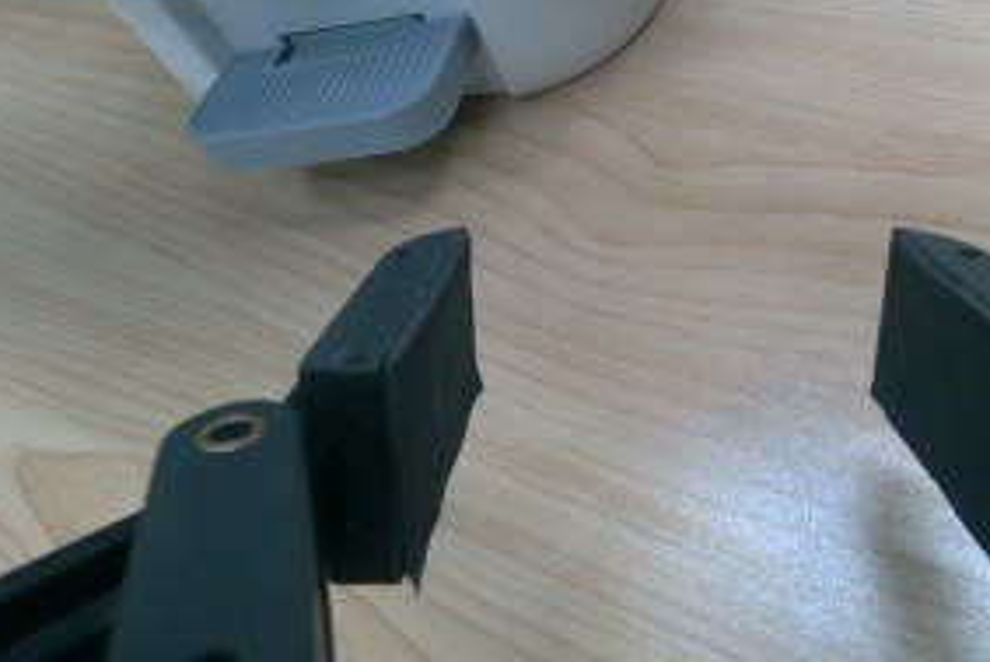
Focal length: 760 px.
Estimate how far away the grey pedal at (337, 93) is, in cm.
18.5
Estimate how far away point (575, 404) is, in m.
0.15
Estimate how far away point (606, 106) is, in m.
0.20
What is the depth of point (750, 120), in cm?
18.3
